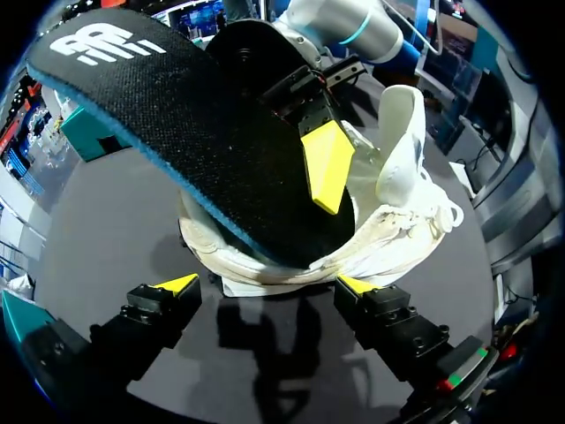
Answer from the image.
The spot at [142, 319] or the spot at [342, 249], farther from camera? Answer: The spot at [342, 249]
Estimate depth: the spot at [342, 256]. Roughly is fine. Answer: 10 centimetres
What depth does the camera see the spot at [169, 296] at? Roughly is fine. Answer: 7 centimetres
need distance the spot at [229, 273] to the spot at [312, 117]
Roughly is fine. Answer: 10 centimetres
For this image, determine the depth of the spot at [229, 273]. Roughly is fine. Answer: 11 centimetres
What distance separates the spot at [398, 174] from the camera? Roughly is fine. Answer: 7 centimetres
